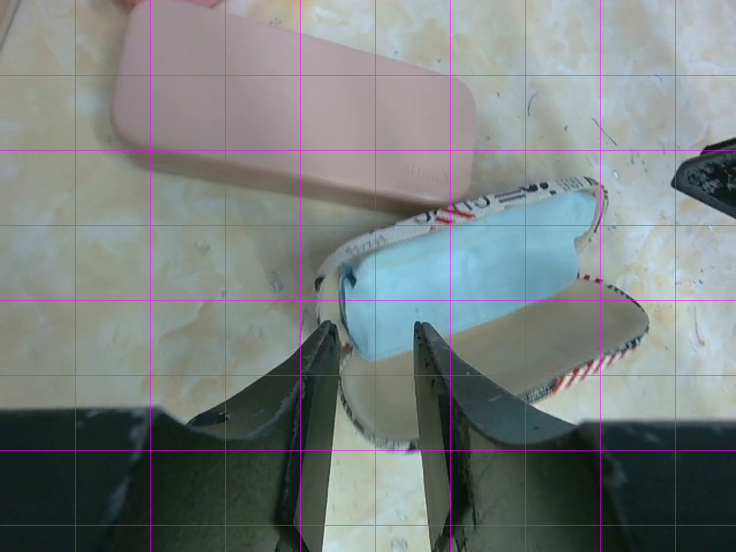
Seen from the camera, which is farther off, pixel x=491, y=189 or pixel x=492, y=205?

pixel x=491, y=189

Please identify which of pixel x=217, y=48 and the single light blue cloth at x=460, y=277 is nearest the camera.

pixel x=217, y=48

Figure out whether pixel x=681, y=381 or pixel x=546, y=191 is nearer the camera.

pixel x=546, y=191

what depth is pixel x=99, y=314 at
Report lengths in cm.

19.6

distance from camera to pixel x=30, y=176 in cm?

19.3

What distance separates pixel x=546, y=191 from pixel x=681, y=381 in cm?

17.5

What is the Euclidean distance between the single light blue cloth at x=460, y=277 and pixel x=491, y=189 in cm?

6.3

